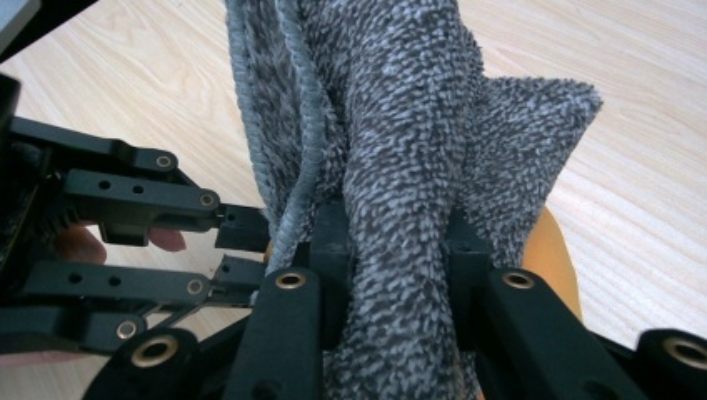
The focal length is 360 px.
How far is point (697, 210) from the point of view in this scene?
0.218 metres

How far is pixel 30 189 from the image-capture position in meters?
0.129

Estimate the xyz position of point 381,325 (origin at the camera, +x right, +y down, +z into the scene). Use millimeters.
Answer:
(5, 24, 70)

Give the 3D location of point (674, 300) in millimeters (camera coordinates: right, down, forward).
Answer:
(177, 56, 198)

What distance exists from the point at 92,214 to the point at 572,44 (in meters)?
0.342

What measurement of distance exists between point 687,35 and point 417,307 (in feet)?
1.163

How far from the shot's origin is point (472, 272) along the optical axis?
2.99 inches

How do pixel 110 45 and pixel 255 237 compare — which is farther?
pixel 110 45

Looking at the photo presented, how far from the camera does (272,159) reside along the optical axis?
94 mm

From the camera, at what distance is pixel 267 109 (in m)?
0.091

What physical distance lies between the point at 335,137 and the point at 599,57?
0.287 meters

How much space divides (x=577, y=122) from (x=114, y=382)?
0.135 meters

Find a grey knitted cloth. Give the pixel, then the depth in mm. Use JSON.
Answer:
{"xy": [401, 167], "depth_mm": 77}

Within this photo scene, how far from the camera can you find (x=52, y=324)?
11.3cm

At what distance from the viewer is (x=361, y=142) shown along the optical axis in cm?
8.3

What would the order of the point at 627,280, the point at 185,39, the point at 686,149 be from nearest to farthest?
1. the point at 627,280
2. the point at 686,149
3. the point at 185,39

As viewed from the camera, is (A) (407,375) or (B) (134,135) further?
(B) (134,135)

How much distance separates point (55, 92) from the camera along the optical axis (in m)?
0.339
